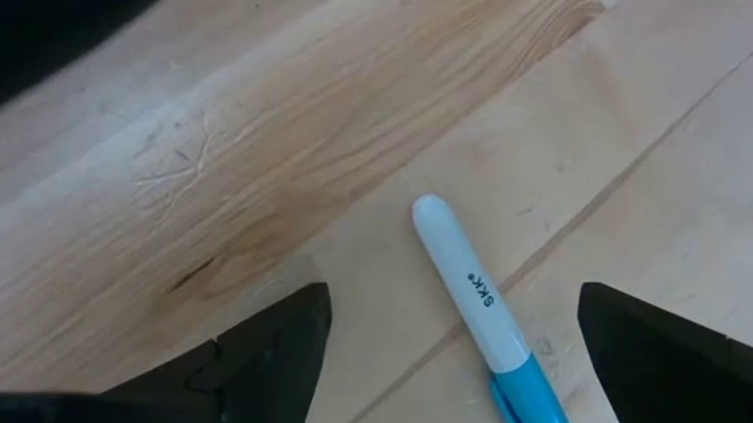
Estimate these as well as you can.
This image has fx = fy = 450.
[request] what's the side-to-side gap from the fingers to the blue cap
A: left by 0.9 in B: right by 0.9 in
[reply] B
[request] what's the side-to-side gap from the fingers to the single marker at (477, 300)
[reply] right by 0.2 in
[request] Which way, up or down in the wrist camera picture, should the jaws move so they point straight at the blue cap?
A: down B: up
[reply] A
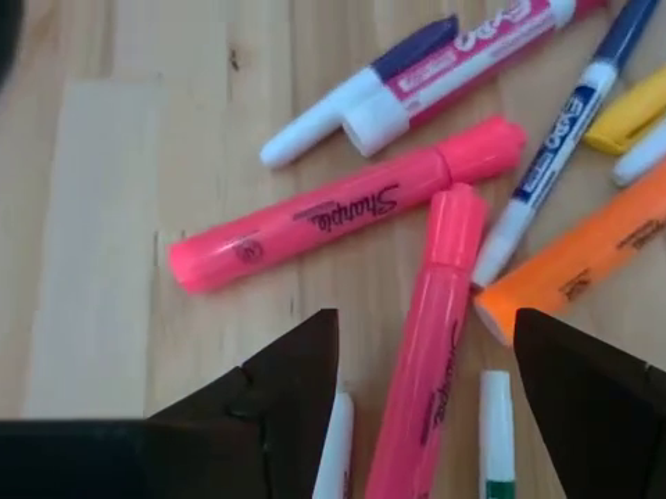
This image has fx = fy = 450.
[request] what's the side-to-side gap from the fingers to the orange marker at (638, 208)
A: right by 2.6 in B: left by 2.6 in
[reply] A
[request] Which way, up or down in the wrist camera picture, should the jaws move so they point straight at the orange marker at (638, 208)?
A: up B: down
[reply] A
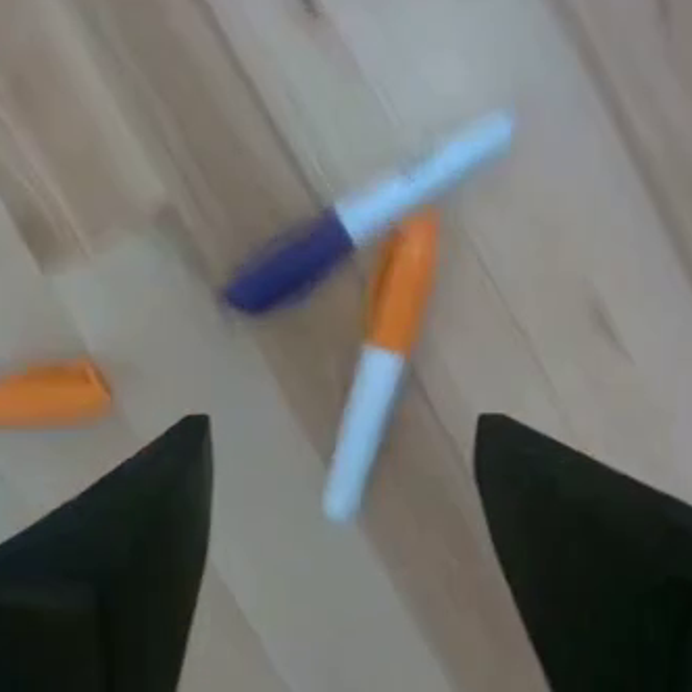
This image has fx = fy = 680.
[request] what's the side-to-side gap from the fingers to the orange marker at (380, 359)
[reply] right by 0.6 in
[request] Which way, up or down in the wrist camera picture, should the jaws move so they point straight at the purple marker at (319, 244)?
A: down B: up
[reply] B
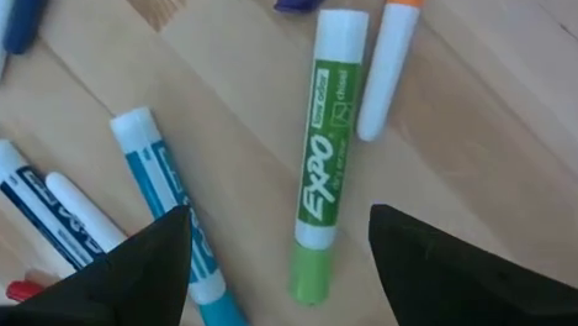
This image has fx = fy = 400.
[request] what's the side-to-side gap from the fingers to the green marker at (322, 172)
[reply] right by 0.8 in
